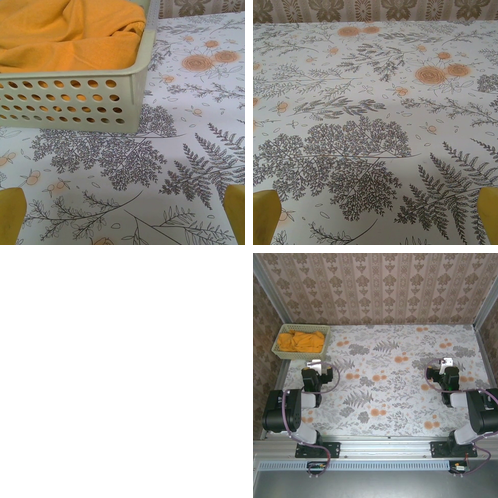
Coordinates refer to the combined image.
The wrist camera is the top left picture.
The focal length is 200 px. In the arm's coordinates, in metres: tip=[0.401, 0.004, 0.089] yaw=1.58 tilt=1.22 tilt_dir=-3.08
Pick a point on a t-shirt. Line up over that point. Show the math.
T-shirt: at (57, 30)
Going straight down, the gripper lands at: (136, 237)
Offset right in the picture ≈ -0.062 m
Offset up in the picture ≈ 0.159 m
Picture right, in the arm's axes = (cos(yaw), sin(yaw)) = (cos(1.58), sin(1.58)) = (-0.009, 1.000)
Picture up, in the arm's axes = (-sin(yaw), cos(yaw)) = (-1.000, -0.009)
Move = offset right × picture right + offset up × picture up = -0.062 × (-0.009, 1.000) + 0.159 × (-1.000, -0.009) = (-0.158, -0.063) m
Goal = tip + move = (0.401, 0.004) + (-0.158, -0.063) = (0.243, -0.059) m
Distance to move = √((-0.158)² + (-0.063)²) = 0.170 m
Lined up to begin with (within 0.02 m)? 0.170 ≥ 0.02, so no
